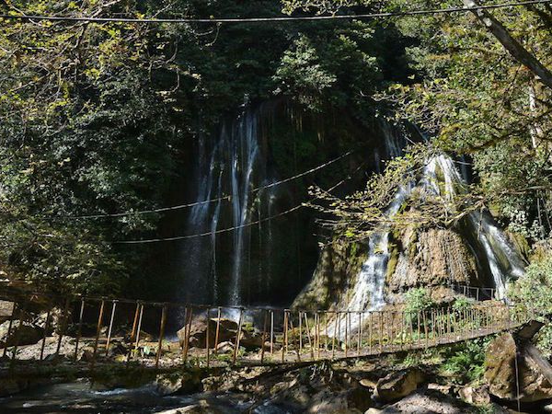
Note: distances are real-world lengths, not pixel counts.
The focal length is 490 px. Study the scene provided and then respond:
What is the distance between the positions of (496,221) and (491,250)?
1.52 meters

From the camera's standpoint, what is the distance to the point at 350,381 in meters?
8.47

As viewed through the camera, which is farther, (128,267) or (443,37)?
(128,267)

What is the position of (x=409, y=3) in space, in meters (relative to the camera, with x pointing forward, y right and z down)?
(7.94, 2.16, -3.29)

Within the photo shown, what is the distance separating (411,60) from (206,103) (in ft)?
28.2

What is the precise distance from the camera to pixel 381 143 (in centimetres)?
1738

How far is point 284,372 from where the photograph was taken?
28.7ft

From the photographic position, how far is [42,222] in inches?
469

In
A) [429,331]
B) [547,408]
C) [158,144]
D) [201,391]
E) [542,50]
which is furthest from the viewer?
[158,144]

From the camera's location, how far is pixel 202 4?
17.0 m

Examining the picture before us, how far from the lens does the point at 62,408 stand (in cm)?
776

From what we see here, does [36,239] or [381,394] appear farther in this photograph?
[36,239]

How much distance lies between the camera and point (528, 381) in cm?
789

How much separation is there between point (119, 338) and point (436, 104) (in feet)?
29.9

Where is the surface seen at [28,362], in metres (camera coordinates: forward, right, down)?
(5.53, -2.73, 1.73)

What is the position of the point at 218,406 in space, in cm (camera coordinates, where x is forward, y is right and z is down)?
(794, -92, 319)

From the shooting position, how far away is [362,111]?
1727 centimetres

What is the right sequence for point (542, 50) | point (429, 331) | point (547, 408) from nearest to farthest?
point (542, 50), point (547, 408), point (429, 331)

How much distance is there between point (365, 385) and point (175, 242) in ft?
26.2

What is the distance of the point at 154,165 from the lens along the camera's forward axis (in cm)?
1418

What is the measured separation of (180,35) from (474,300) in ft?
36.0

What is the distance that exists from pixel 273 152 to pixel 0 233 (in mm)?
8549

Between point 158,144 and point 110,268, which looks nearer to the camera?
point 110,268
